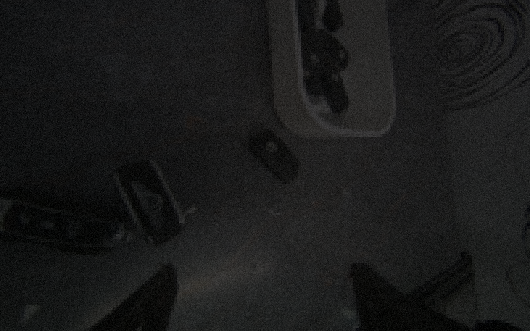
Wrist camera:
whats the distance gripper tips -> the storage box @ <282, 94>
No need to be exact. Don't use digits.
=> Six inches.
